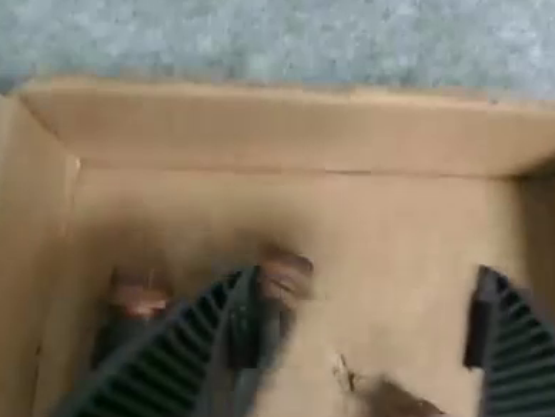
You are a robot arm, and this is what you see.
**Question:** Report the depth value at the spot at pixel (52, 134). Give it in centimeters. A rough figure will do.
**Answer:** 16 centimeters.

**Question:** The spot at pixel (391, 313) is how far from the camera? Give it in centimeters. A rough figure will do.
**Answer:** 17 centimeters.

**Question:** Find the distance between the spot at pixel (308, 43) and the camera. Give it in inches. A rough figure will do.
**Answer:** 8 inches.

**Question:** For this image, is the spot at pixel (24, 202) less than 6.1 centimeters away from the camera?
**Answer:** No.

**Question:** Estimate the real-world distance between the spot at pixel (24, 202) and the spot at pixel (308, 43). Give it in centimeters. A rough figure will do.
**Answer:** 10 centimeters.

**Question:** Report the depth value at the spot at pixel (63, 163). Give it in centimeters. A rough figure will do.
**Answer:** 17 centimeters.

